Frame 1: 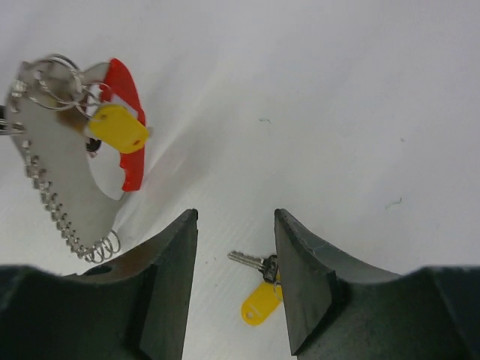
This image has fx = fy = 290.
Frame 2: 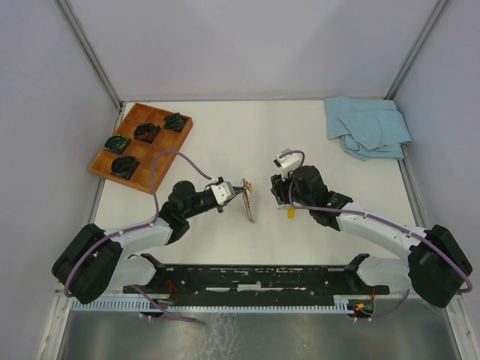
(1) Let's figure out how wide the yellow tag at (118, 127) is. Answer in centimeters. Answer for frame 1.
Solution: 2.4 cm.
